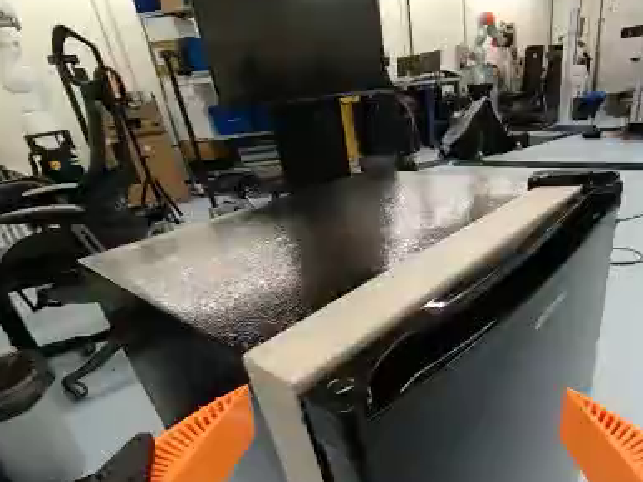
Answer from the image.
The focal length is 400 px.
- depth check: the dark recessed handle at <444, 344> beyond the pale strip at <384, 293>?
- no
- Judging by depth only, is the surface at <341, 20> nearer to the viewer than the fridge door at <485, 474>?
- no
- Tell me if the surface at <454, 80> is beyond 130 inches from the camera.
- yes
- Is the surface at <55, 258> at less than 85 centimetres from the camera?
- no
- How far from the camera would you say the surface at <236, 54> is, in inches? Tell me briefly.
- In camera coordinates, the surface at <236, 54> has a depth of 162 inches.
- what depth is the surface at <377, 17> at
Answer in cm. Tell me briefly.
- The surface at <377, 17> is at a depth of 384 centimetres.
